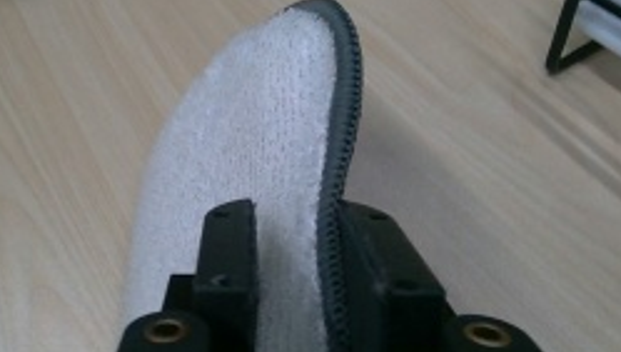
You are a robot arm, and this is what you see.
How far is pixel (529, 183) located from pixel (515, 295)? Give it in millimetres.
approximately 39 millimetres
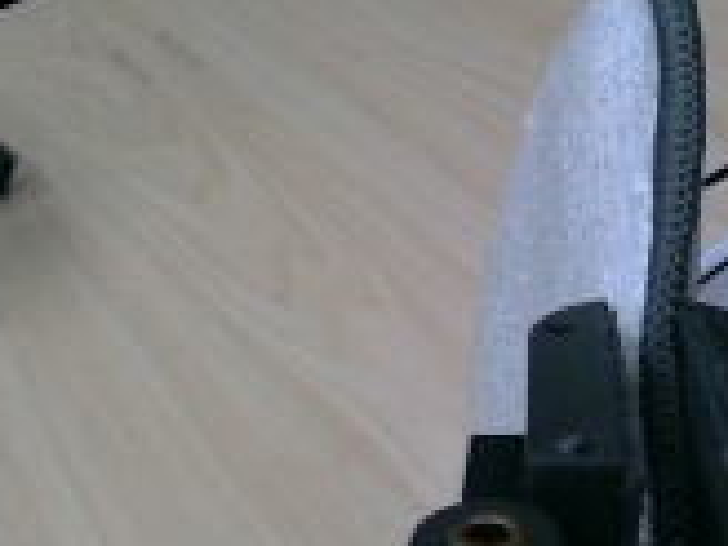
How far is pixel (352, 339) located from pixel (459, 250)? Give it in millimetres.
approximately 51 millimetres
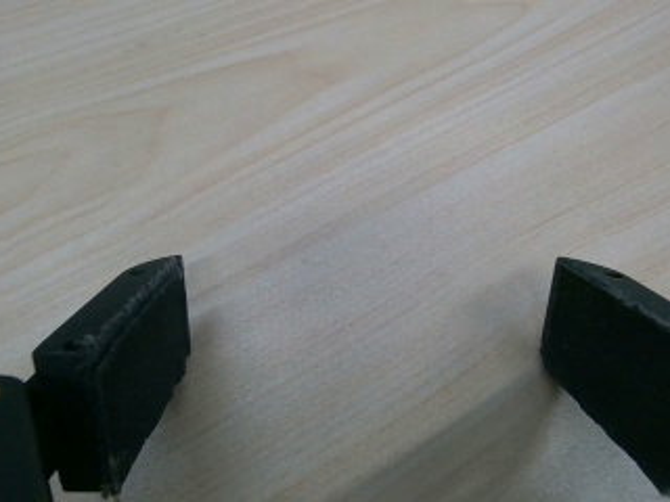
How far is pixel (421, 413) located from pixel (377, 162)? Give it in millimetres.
approximately 71 millimetres
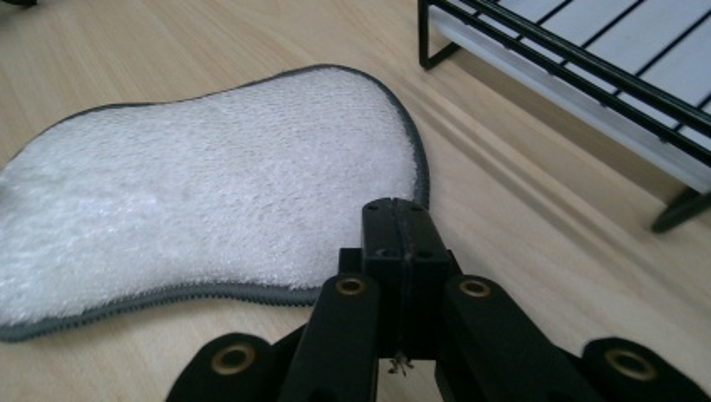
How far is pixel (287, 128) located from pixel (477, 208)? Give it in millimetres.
approximately 80 millimetres
